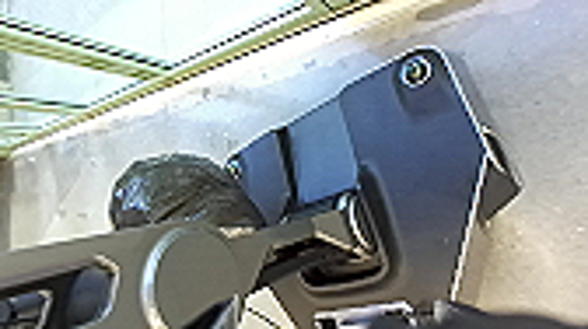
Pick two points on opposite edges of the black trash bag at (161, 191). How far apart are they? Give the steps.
Actual span ~ 21.6 cm
Endpoints: (113, 193), (239, 190)
Span in the image = sqrt((239 - 113)**2 + (193 - 190)**2) = 126 px
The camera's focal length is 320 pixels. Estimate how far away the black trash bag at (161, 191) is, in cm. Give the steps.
Distance = focal length * actual span / span in the image = 320 * 21.6 / 126 = 54.9 cm
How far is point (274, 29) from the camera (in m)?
1.07
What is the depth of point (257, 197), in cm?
86.1
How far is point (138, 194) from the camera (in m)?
0.54
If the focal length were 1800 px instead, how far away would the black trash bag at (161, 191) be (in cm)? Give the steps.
Distance = focal length * actual span / span in the image = 1800 * 21.6 / 126 = 308.6 cm
